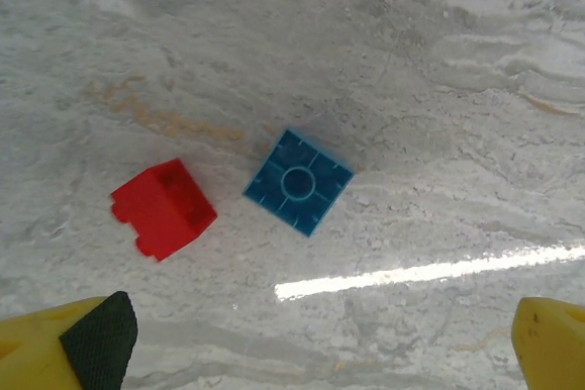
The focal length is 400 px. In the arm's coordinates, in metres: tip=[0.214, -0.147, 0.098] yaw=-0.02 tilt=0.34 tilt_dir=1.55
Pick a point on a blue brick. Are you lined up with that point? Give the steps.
Blue brick: pixel (299, 182)
Where the gripper would land: (319, 228)
Gap right in the picture ≈ -0.007 m
Gap up in the picture ≈ 0.024 m
Picture right, in the arm's axes = (cos(yaw), sin(yaw)) = (cos(-0.02), sin(-0.02)) = (1.000, -0.020)
Picture up, in the arm's axes = (-sin(yaw), cos(yaw)) = (0.020, 1.000)
Move = gap right × picture right + gap up × picture up = -0.007 × (1.000, -0.020) + 0.024 × (0.020, 1.000) = (-0.007, 0.024) m
Target = tip + move = (0.214, -0.147) + (-0.007, 0.024) = (0.207, -0.123) m
Distance to move = √((-0.007)² + 0.024²) = 0.025 m
Lined up (within 0.02 m)? 0.025 ≥ 0.02, so no
